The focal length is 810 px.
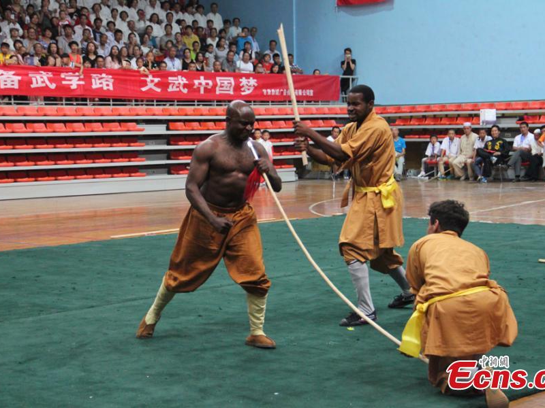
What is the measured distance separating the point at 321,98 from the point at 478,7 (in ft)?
16.6

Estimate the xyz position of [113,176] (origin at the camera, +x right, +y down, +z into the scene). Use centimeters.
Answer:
(-384, -67, 1960)

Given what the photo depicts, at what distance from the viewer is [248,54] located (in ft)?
75.2

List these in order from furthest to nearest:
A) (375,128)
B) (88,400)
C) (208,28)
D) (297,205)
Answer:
(208,28) > (297,205) > (375,128) > (88,400)

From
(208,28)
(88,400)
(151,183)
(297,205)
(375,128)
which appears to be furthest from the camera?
(208,28)

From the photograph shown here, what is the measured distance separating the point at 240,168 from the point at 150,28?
1732cm

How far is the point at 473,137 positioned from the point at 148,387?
17594mm

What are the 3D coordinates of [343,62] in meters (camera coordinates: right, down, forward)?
(2.17, -4.36, 24.89)

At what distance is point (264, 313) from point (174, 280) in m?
0.66

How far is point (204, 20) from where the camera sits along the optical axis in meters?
24.6

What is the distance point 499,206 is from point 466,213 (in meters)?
9.84

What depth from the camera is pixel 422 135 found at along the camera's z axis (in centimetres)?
2310

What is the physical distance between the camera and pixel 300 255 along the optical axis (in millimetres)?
8873

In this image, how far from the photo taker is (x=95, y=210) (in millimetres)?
14613

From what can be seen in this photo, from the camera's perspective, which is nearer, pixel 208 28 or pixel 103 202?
pixel 103 202

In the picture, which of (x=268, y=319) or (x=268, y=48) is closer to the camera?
(x=268, y=319)

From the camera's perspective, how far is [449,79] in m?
23.0

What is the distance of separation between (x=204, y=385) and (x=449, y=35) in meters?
20.0

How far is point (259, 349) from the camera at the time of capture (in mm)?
5106

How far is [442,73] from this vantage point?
23.1m

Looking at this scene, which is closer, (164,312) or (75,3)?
(164,312)

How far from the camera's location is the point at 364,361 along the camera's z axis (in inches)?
189

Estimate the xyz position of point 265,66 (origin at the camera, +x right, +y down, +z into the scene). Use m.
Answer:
(-0.21, -4.03, 23.81)
